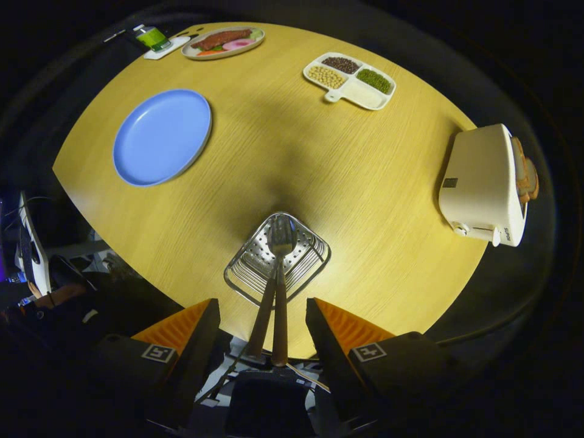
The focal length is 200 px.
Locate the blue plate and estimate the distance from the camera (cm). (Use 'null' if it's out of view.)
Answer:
(162, 137), 27 centimetres
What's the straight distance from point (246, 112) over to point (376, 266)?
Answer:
35 centimetres
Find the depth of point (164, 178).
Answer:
27 centimetres
